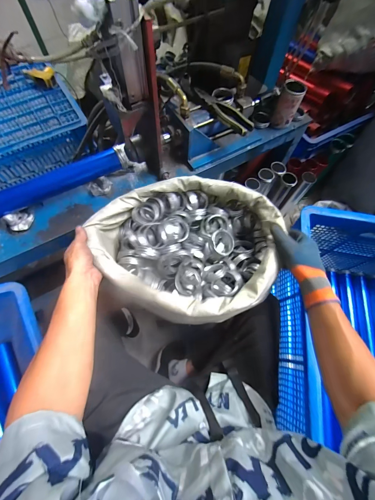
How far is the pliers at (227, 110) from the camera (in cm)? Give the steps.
Edge pixels: (193, 89), (252, 130)
Physical size across the line of sight ~ 18.9 cm
Apparent size = sqrt((252 - 193)**2 + (130 - 89)**2) = 72 px
Focal length ~ 220 px
Distance = focal length * physical size / apparent size = 220 * 18.9 / 72 = 57.8 cm
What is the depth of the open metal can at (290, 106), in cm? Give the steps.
Edge pixels: (298, 80), (275, 128)
Physical size across the line of sight ~ 15.8 cm
Apparent size = sqrt((298 - 275)**2 + (128 - 80)**2) = 53 px
Distance = focal length * physical size / apparent size = 220 * 15.8 / 53 = 65.6 cm
